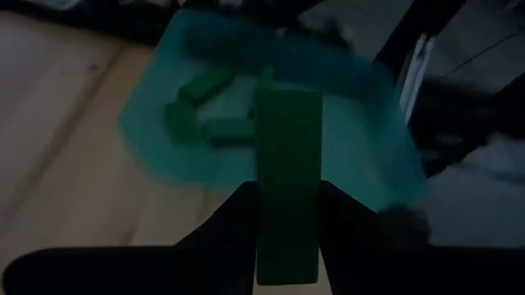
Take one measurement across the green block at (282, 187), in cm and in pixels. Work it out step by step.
Actual size ≈ 2.1 cm
Endpoints: (259, 187), (319, 187)
Size in pixels = 319 - 259 = 60 px
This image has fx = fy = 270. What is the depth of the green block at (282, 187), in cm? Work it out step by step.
Distance from the camera = focal length × actual size / size in pixels = 270 × 2.1 / 60 = 9.4 cm
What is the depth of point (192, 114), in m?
0.271
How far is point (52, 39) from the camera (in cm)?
31.4
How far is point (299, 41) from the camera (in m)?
0.311
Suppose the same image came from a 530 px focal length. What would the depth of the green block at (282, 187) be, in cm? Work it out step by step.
Distance from the camera = focal length × actual size / size in pixels = 530 × 2.1 / 60 = 18.6 cm
